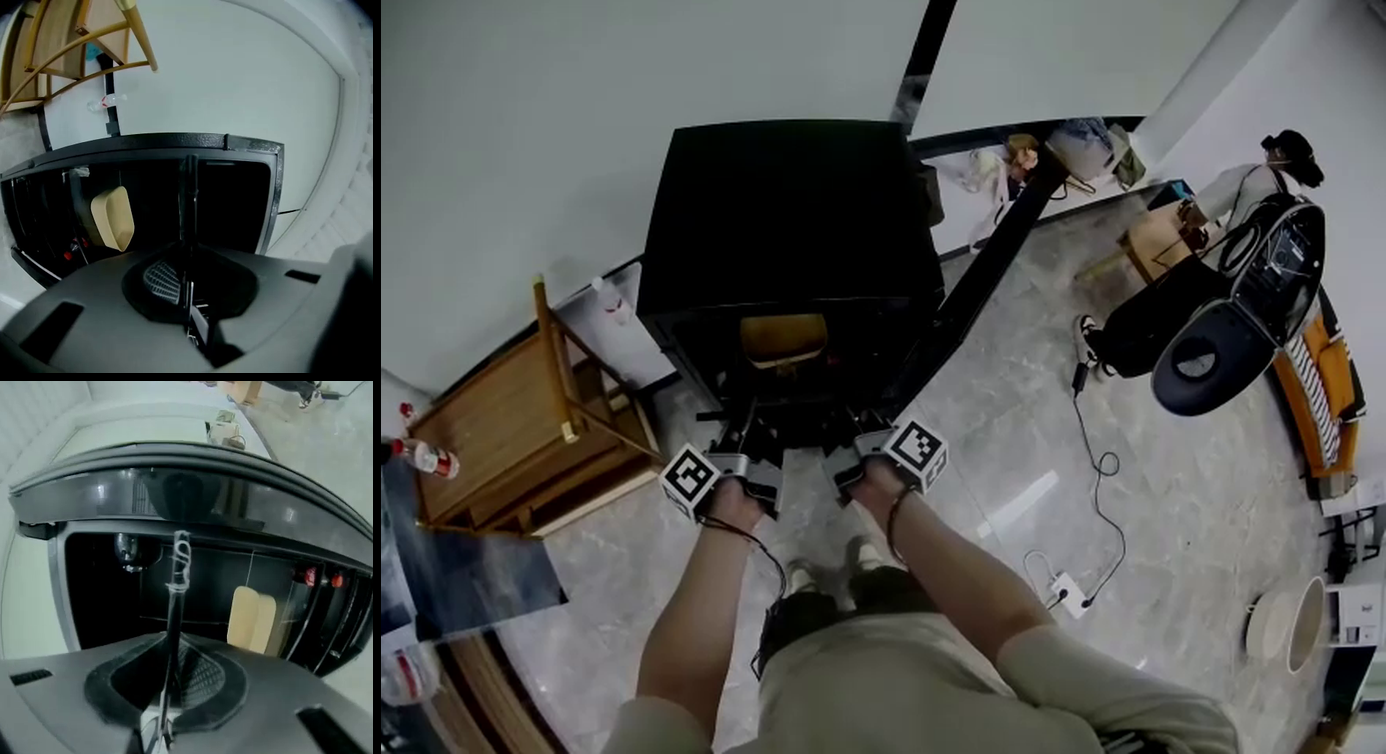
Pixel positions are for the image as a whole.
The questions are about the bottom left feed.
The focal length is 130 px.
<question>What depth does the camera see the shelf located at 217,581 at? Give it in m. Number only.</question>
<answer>0.496</answer>
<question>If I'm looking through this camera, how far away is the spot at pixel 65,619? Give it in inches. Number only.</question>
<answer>6.0</answer>
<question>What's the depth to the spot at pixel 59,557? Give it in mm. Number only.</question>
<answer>131</answer>
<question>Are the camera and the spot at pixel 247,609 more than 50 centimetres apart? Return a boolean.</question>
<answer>False</answer>
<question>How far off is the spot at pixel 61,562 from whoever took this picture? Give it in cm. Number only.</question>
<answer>13.3</answer>
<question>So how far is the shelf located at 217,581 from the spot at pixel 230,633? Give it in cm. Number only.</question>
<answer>20.5</answer>
